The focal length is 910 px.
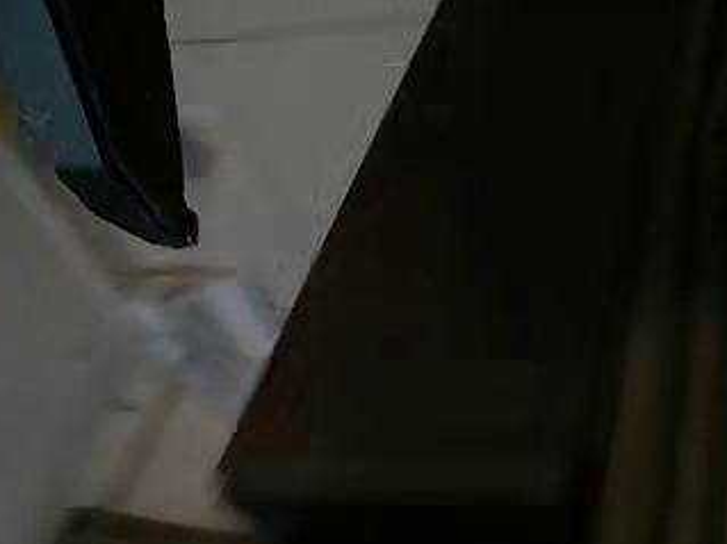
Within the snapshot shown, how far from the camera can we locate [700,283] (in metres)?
0.096

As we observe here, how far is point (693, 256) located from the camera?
0.098 metres

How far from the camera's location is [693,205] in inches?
4.03

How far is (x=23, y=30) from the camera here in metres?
0.075
